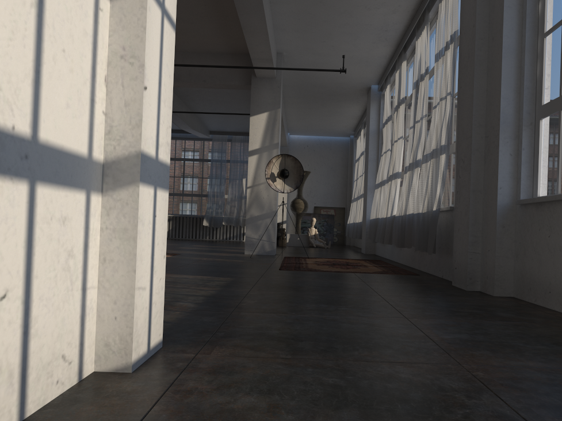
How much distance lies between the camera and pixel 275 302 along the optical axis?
3688 mm

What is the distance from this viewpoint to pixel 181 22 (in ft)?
29.0

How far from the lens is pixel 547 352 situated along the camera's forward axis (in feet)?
7.62

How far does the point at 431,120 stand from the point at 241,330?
5112mm

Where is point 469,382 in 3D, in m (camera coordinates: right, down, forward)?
(0.69, 0.63, 1.82)

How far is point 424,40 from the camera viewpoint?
7689mm

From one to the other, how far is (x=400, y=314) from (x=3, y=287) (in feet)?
8.38

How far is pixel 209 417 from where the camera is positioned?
56.5 inches

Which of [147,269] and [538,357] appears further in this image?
[538,357]

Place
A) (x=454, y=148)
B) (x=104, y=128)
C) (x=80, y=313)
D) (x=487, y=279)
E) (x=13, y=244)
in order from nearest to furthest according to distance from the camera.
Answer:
(x=13, y=244), (x=80, y=313), (x=104, y=128), (x=487, y=279), (x=454, y=148)

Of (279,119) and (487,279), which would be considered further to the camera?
(279,119)

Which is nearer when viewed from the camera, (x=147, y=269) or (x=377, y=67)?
(x=147, y=269)

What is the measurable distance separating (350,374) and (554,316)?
222 cm

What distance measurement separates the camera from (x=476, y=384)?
1798 mm

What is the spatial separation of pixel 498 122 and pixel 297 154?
47.6 feet

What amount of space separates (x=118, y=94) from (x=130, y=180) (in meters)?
0.31

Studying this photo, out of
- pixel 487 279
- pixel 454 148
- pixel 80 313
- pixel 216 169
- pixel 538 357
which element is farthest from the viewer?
pixel 216 169

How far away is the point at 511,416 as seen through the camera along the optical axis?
1483 mm

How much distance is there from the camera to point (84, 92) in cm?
171

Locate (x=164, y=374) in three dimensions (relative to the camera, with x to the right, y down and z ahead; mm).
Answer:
(-415, 588, 1834)

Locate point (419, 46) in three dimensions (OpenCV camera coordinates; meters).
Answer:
(2.20, -2.60, 8.07)

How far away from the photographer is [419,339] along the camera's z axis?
254 cm

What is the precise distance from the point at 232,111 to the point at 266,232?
6495mm
